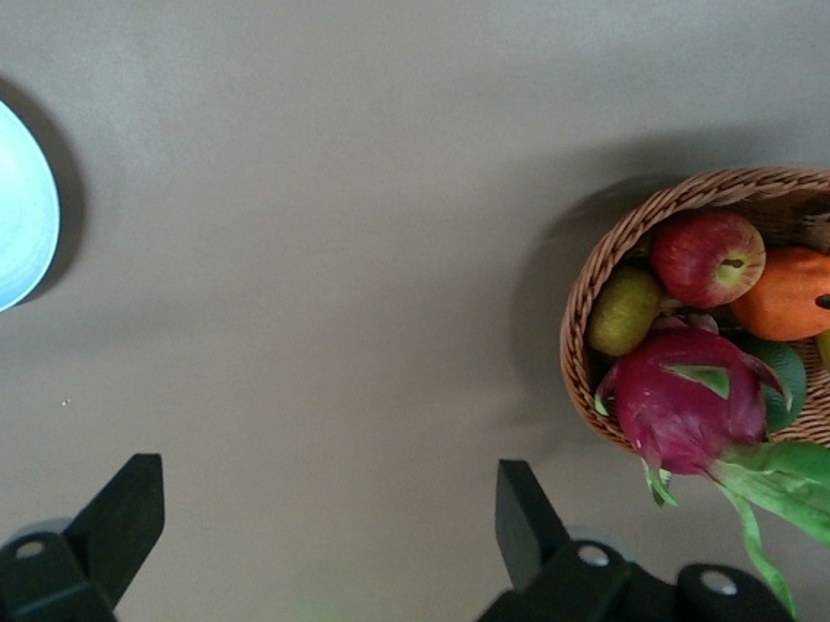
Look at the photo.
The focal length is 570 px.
- Looking at this frame, should the TCP go left to align with the apple @ (707,252)?
Options: Yes | No
- No
- Vertical misalignment, gripper frame, to the apple @ (707,252): how much and which way?
Options: up: 59 millimeters | down: 59 millimeters
- up: 59 millimeters
- How far are the tips of the gripper jaws from the green pear @ (627,308)?
Options: 212 millimeters | 139 millimeters | 91 millimeters | 323 millimeters
- 323 millimeters
- how far do I still have to push forward to be even with the apple @ (707,252)
Options: 140 millimeters | 234 millimeters | 392 millimeters | 654 millimeters
- 234 millimeters
